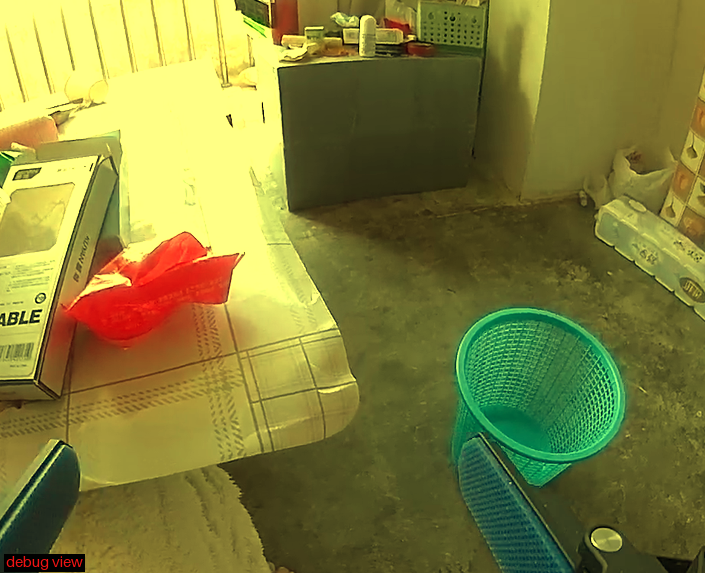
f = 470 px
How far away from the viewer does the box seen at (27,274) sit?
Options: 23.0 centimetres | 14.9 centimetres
23.0 centimetres
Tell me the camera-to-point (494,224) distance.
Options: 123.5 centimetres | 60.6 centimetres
123.5 centimetres
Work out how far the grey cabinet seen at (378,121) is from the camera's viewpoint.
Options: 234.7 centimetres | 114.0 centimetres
114.0 centimetres
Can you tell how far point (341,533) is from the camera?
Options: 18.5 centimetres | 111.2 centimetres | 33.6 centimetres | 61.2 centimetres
61.2 centimetres
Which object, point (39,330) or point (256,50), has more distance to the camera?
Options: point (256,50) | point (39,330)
point (256,50)
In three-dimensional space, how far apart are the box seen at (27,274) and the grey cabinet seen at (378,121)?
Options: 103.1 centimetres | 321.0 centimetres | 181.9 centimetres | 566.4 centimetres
103.1 centimetres
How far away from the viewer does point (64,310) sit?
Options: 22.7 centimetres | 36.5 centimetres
22.7 centimetres
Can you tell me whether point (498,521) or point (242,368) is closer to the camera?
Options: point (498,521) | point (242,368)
point (498,521)
